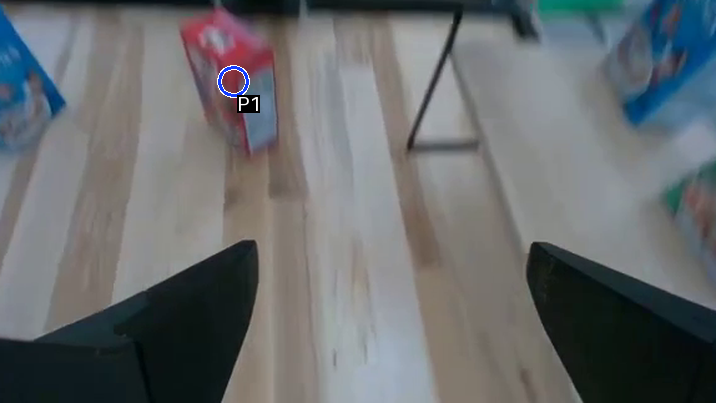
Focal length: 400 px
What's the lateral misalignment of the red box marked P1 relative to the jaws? Roughly 11.3 centimetres to the left.
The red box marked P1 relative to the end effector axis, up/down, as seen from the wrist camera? The red box marked P1 is 2.4 centimetres up.
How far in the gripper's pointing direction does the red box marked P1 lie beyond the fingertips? 24.4 centimetres or so.
